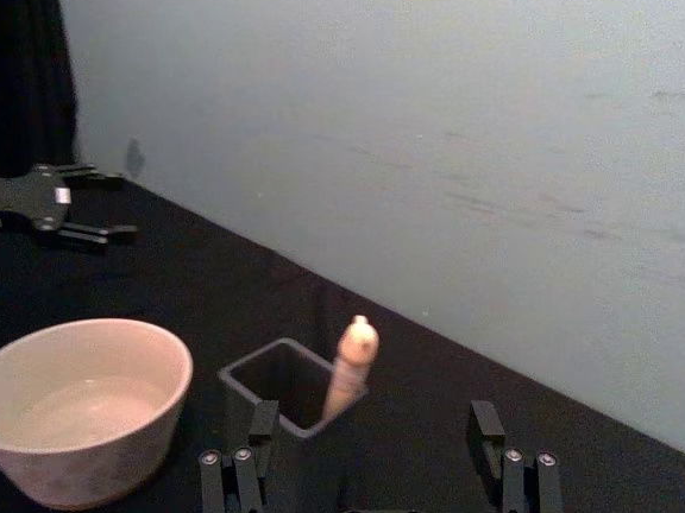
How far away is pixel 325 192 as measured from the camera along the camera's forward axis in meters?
0.595

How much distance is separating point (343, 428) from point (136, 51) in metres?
0.751

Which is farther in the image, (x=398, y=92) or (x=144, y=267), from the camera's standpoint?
(x=144, y=267)

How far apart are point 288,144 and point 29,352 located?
0.386 metres

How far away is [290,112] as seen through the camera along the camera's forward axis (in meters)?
0.596

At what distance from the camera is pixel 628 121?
0.373m

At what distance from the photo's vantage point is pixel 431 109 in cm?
47.8

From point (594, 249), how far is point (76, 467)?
42.4 cm

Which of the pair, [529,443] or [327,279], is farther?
[327,279]

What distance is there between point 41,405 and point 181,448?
103 mm

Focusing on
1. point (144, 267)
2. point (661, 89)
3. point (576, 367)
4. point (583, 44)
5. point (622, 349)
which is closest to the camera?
point (661, 89)

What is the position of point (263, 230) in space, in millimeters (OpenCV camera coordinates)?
(-115, -37, 688)

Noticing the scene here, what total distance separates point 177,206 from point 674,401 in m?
0.717

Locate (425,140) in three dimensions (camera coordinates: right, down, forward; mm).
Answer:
(87, -121, 490)

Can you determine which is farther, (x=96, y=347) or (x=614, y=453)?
(x=614, y=453)

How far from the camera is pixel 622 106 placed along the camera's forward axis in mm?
373

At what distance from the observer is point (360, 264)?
1.930ft

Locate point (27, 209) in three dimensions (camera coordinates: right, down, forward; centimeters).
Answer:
(-25.8, -3.9, 38.8)

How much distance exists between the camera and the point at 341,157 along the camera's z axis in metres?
0.565

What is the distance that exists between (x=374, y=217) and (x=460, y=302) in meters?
0.141

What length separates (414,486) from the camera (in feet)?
1.114

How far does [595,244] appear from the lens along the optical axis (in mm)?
412

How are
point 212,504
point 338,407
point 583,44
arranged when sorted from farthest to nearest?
point 583,44 → point 338,407 → point 212,504
